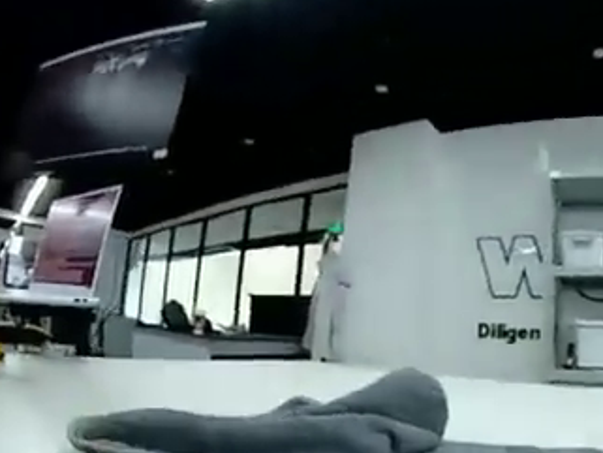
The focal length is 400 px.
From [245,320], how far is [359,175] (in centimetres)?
247.5

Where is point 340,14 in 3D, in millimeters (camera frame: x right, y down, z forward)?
(169, -1359, 2269)

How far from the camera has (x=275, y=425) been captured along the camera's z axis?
25.5 cm

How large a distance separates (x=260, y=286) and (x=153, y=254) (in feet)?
8.835

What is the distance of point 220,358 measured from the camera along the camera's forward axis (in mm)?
2456

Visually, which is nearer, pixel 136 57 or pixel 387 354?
pixel 136 57

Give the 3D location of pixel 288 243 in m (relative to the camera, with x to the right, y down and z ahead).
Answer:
(-0.154, 0.195, 4.677)

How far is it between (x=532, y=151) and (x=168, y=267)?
212.58 inches

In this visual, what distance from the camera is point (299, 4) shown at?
224.6cm

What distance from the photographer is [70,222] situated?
2.881 feet

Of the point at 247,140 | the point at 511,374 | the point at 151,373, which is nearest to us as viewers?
the point at 151,373

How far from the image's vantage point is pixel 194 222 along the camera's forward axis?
605.6 cm

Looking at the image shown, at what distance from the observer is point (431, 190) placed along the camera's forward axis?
299.8 centimetres

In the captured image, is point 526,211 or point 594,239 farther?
point 526,211

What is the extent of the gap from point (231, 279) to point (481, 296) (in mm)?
3410

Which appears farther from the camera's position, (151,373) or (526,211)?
(526,211)

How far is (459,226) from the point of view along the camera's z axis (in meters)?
2.818

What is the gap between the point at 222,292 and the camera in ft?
17.182

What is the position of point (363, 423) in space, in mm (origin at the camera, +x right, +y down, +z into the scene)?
(41, 141, 257)

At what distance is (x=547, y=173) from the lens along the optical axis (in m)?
1.902

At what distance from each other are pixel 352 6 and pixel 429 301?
7.017 ft

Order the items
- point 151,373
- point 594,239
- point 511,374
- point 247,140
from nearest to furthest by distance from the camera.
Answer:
1. point 151,373
2. point 594,239
3. point 511,374
4. point 247,140

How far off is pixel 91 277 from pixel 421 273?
2.484 metres
